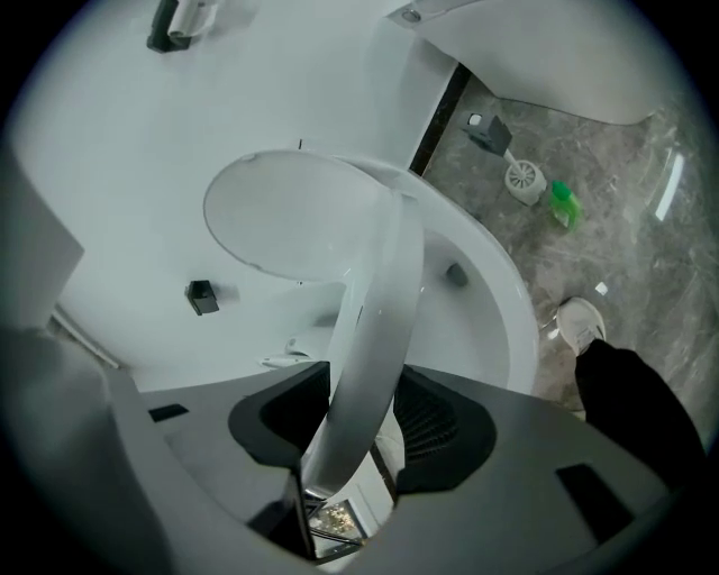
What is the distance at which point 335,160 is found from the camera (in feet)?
0.950

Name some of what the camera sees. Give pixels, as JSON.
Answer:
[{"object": "seat", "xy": [376, 326]}, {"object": "bowl", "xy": [494, 303]}]

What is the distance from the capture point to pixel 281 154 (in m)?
0.263

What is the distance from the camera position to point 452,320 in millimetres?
438

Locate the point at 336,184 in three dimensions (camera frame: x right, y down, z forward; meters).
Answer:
(-0.051, -0.211, 0.332)

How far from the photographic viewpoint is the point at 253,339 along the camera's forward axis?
49.04 inches

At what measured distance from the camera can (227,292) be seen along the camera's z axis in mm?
815

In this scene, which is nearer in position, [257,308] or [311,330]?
[257,308]

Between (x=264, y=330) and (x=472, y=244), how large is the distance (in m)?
1.410

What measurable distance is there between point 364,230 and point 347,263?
11.1 cm

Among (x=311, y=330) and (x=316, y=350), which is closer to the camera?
(x=316, y=350)

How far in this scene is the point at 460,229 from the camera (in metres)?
0.237

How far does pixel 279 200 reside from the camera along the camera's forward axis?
335 millimetres

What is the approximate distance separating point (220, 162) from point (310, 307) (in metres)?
0.992

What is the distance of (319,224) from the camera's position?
15.57 inches

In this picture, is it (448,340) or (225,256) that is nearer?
(448,340)

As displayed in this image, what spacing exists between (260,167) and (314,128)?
0.342 meters

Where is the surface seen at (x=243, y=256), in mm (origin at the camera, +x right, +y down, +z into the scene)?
(-321, -74, 412)
